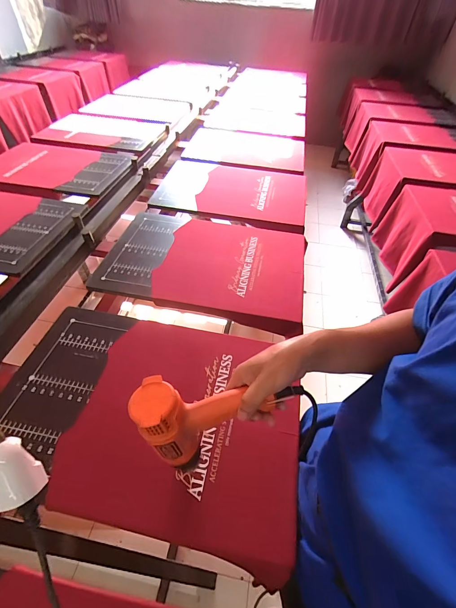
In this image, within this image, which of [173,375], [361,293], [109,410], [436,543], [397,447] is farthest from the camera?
[361,293]

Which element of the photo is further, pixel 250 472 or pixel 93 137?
pixel 93 137

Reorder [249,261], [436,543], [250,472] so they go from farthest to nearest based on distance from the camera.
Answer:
[249,261] > [250,472] > [436,543]

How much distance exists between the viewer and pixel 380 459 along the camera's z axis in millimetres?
316

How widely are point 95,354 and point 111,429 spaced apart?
0.576ft

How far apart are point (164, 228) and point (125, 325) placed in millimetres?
454

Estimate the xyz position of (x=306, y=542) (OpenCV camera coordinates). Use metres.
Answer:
(0.120, 0.362, 0.450)

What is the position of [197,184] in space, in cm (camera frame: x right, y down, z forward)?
(-15.1, -58.7, 145.2)

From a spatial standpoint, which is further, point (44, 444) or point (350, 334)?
point (44, 444)

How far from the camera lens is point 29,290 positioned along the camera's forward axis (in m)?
0.803

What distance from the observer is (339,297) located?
218.6 centimetres

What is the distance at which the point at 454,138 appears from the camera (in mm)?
1973

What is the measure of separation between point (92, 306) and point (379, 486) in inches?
69.31

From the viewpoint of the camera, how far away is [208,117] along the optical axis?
239.8cm

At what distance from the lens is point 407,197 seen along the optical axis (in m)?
1.430

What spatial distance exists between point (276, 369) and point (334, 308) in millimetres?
1859

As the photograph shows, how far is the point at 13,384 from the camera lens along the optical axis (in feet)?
2.034

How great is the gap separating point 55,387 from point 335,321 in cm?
175.8

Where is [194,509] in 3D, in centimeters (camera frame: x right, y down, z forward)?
(-5.5, 33.7, 48.5)

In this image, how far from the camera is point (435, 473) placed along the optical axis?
0.256 metres

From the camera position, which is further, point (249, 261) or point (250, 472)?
point (249, 261)

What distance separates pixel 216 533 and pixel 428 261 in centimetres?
104.4

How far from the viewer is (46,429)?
559 mm
